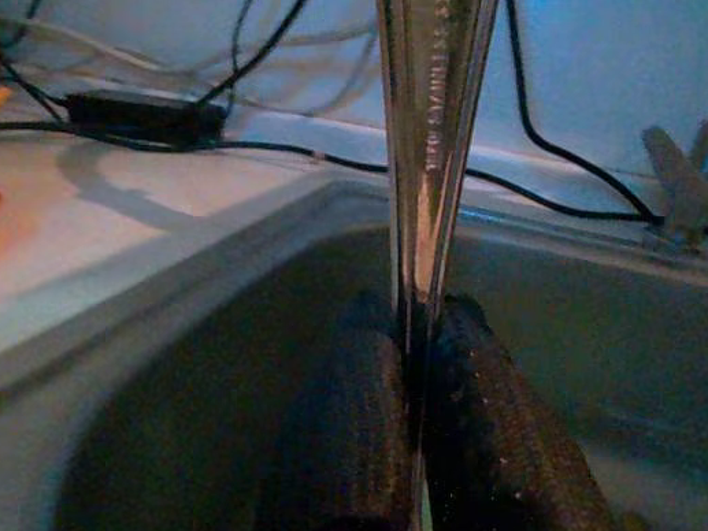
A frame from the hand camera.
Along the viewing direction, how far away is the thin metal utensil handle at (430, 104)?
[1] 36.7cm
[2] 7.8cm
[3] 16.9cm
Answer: [2]
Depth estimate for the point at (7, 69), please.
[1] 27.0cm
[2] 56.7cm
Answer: [2]
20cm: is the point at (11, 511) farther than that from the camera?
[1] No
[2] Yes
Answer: [1]
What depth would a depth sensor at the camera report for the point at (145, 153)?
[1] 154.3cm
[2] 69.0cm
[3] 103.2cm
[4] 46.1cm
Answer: [4]
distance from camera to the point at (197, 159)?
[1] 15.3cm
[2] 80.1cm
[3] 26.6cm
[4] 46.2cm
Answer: [4]
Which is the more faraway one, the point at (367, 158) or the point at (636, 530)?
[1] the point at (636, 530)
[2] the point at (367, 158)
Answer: [2]
